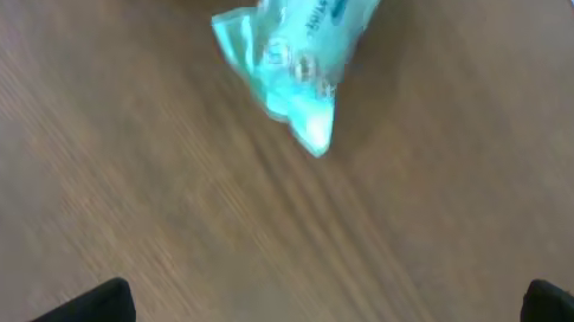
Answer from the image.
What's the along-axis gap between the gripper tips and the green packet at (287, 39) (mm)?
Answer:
112 millimeters
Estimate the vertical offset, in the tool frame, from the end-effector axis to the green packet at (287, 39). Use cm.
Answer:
Up 4.9 centimeters
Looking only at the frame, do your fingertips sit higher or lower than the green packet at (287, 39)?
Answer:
Lower
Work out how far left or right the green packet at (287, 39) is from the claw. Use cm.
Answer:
Left 1.7 centimeters
